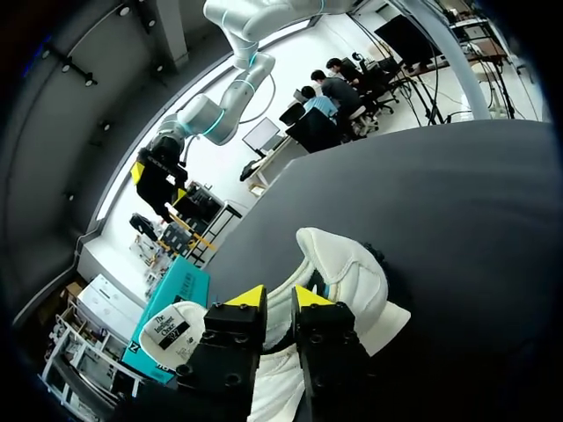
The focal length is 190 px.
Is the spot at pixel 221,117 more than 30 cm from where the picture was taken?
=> yes
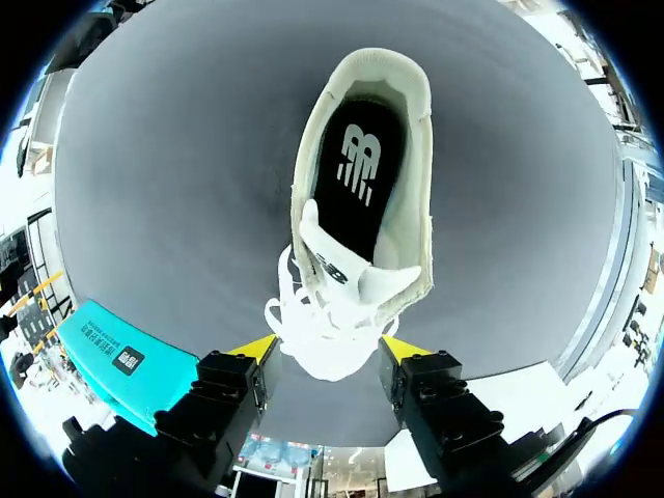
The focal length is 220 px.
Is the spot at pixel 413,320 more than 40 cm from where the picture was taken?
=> no
